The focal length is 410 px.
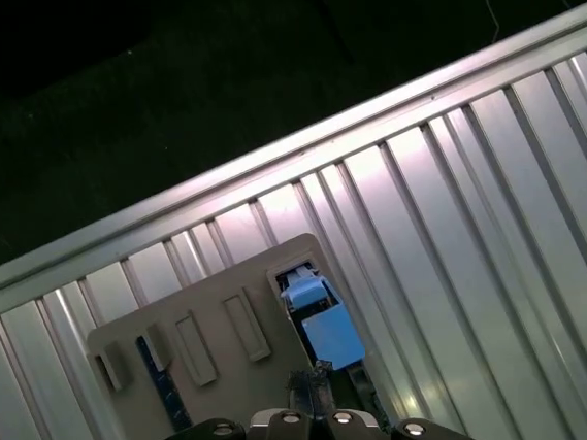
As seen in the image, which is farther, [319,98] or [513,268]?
[319,98]

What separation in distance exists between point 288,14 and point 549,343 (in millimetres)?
1089

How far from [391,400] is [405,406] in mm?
13

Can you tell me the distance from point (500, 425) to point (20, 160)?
1.27m

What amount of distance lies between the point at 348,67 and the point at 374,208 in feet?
2.99

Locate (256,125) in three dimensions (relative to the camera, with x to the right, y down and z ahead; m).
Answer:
(-0.104, -0.265, 1.135)

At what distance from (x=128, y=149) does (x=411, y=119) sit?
970mm

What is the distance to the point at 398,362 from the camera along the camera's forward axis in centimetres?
34.2

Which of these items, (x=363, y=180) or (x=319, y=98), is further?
(x=319, y=98)

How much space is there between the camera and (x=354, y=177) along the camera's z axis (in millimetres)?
345

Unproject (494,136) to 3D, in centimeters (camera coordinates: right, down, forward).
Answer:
(17.1, -7.1, 34.8)

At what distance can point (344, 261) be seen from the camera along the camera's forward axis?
0.34 m

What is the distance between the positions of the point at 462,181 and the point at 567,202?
91 millimetres

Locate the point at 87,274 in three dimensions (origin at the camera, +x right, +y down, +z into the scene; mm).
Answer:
(-173, 46, 336)

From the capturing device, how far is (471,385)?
342 millimetres

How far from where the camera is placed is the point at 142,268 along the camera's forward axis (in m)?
0.34

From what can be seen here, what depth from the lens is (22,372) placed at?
332 mm

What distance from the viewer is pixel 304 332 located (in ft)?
0.62

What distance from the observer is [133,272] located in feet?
1.11

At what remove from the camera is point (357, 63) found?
1150 mm

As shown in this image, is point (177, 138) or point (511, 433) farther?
point (177, 138)
